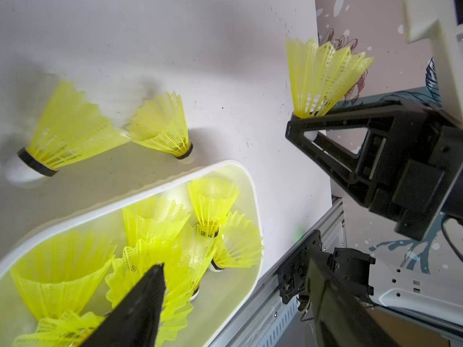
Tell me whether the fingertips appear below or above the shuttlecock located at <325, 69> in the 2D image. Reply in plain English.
In the 2D image, the fingertips are below the shuttlecock located at <325, 69>.
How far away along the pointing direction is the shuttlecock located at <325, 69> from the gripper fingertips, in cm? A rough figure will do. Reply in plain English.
The shuttlecock located at <325, 69> is 10 cm ahead.
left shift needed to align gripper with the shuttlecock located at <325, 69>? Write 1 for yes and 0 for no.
0
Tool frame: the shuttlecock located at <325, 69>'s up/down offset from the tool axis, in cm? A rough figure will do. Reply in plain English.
Estimate: 7 cm up.
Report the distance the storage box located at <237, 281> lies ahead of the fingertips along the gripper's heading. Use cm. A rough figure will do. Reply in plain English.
About 11 cm along the axis.
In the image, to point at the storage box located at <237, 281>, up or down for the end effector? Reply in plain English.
The answer is down.
